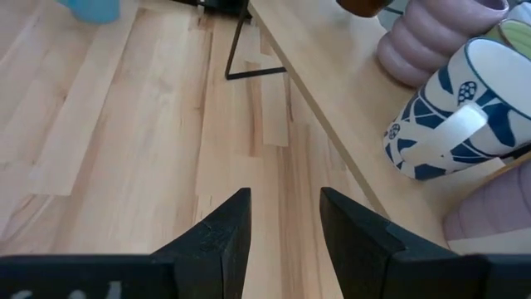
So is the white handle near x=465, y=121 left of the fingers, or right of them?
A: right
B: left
A

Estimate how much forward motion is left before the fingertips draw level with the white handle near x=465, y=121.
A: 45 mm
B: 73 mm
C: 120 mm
B

